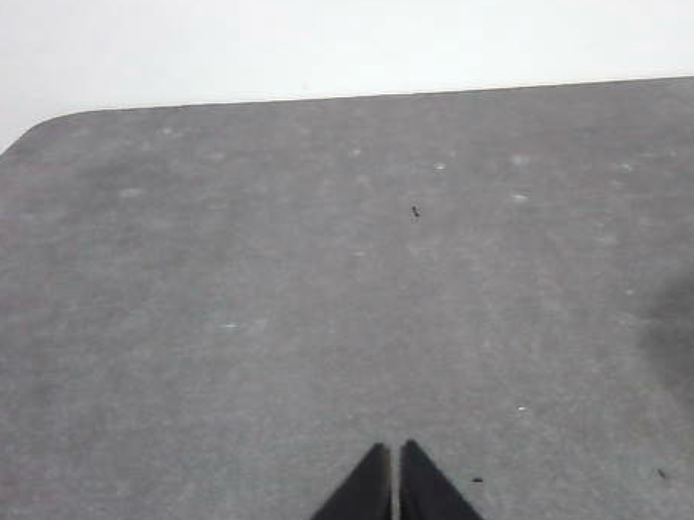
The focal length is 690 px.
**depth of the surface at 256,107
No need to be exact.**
Roughly 70 cm

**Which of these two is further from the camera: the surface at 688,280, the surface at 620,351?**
The surface at 688,280

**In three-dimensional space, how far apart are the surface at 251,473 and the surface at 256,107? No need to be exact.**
Roughly 49 cm

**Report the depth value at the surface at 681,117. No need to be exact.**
Roughly 61 cm

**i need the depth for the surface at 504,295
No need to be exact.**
Roughly 38 cm

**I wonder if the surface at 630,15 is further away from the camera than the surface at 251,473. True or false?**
True

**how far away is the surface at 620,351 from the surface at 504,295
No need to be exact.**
Roughly 7 cm

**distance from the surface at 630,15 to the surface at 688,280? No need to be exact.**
Roughly 40 cm

